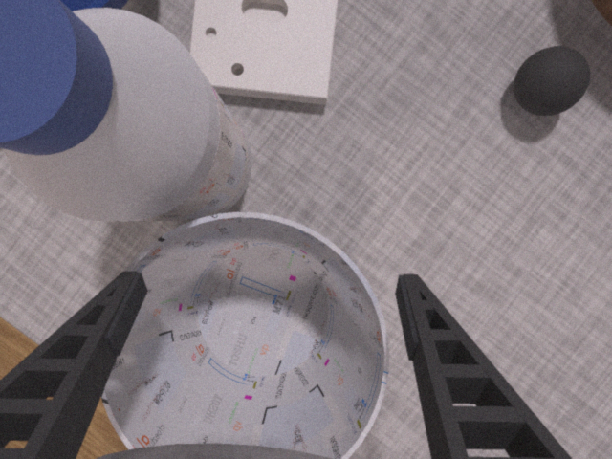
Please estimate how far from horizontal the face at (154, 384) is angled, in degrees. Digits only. 79
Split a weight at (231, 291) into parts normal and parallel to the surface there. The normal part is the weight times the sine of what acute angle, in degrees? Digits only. 90
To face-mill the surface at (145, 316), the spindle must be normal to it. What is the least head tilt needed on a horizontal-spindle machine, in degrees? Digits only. 11
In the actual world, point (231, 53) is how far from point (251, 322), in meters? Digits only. 0.128
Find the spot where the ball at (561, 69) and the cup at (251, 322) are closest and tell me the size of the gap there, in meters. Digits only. 0.116
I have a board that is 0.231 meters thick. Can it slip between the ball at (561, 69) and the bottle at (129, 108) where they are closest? No.
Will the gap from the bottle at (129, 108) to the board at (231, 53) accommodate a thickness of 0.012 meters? No.
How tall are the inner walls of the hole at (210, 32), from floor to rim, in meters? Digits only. 0.003
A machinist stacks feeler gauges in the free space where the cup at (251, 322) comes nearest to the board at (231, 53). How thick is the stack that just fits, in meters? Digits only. 0.067
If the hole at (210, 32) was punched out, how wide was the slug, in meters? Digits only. 0.005
